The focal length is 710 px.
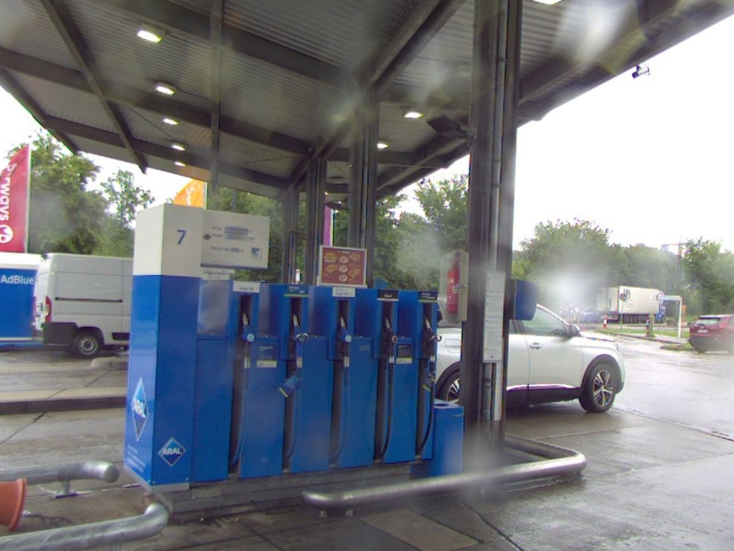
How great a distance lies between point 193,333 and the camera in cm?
471

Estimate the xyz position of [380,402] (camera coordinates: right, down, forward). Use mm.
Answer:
(103, 961, 5557)

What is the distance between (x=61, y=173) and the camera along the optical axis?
1585 inches

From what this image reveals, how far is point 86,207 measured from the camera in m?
43.3

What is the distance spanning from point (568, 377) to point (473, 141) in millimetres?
4501

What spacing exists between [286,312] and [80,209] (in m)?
40.0

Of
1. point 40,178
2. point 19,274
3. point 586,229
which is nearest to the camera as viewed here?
point 19,274

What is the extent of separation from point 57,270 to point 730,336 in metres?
26.2

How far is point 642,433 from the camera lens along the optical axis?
8.09 meters

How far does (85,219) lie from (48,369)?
30.9 m

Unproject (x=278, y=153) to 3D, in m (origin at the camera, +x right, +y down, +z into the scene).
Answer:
(-2.52, -3.30, 20.09)

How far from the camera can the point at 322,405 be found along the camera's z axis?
5211 mm

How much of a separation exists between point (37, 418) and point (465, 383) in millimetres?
5286

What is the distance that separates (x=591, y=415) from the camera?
9.24 metres

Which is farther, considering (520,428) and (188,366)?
(520,428)

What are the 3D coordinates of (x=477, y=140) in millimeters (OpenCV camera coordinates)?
(1011, -1187, 6532)

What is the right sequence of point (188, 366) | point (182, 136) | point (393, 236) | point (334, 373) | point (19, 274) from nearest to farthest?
point (188, 366) < point (334, 373) < point (19, 274) < point (182, 136) < point (393, 236)

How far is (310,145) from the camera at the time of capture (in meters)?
17.9

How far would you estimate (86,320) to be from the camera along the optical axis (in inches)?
676

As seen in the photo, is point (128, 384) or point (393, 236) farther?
point (393, 236)

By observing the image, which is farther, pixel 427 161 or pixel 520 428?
pixel 427 161

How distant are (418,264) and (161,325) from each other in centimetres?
5575

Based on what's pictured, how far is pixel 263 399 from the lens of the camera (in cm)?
496
